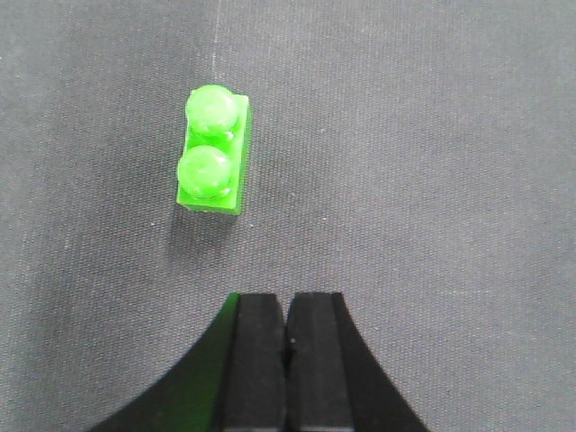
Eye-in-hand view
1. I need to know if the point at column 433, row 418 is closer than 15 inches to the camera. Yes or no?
yes
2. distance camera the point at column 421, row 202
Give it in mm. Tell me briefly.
The z-distance from the camera to the point at column 421, row 202 is 271 millimetres.
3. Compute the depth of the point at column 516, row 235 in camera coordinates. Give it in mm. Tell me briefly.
The depth of the point at column 516, row 235 is 268 millimetres.
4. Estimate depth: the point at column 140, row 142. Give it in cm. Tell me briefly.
The depth of the point at column 140, row 142 is 27.4 centimetres.
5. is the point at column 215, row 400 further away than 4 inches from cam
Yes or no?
no
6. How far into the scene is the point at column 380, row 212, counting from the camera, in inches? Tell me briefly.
The z-distance from the camera to the point at column 380, row 212 is 10.6 inches.
